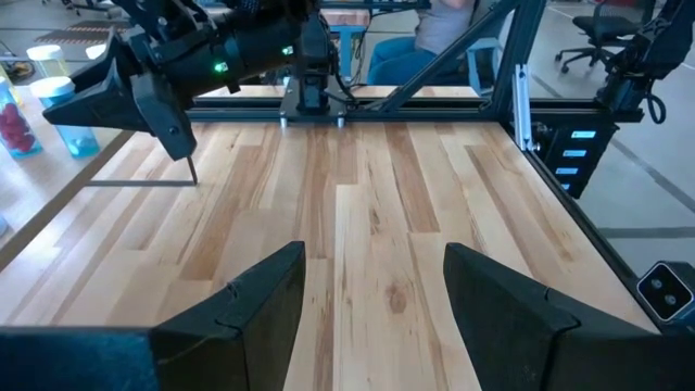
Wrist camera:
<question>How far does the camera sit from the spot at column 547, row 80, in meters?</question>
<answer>3.092m.</answer>
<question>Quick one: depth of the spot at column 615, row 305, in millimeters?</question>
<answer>356mm.</answer>
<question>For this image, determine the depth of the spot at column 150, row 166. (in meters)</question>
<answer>0.548m.</answer>
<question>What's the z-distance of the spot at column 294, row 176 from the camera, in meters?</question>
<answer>0.532m.</answer>
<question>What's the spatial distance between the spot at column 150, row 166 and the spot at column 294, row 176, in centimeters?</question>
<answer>23.1cm.</answer>
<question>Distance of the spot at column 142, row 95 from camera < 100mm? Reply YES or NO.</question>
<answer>NO.</answer>
